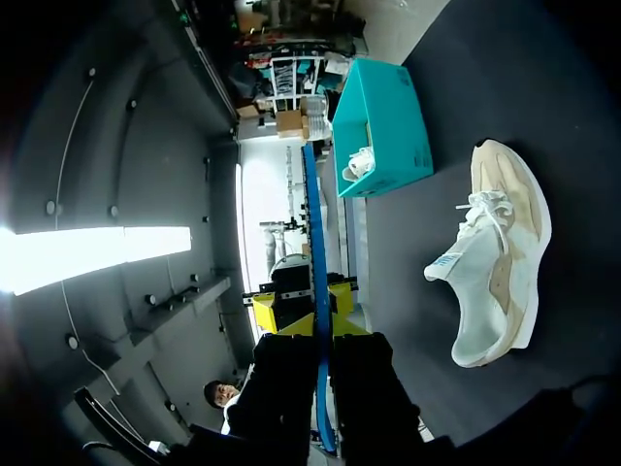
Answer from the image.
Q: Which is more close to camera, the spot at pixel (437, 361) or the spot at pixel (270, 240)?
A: the spot at pixel (437, 361)
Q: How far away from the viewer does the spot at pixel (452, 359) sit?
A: around 12.1 inches
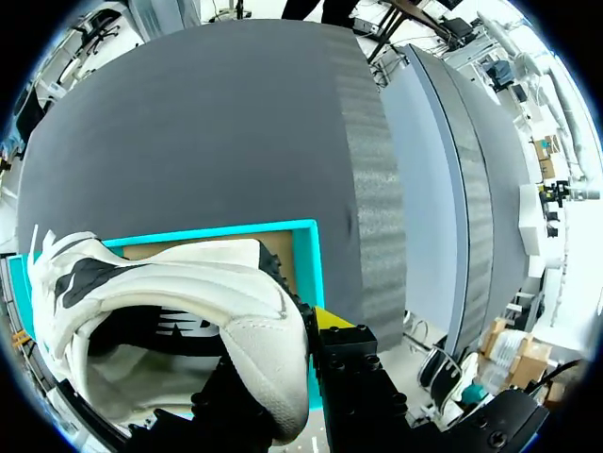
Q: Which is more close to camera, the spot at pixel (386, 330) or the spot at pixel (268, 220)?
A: the spot at pixel (268, 220)
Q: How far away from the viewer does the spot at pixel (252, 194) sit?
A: around 13.4 inches
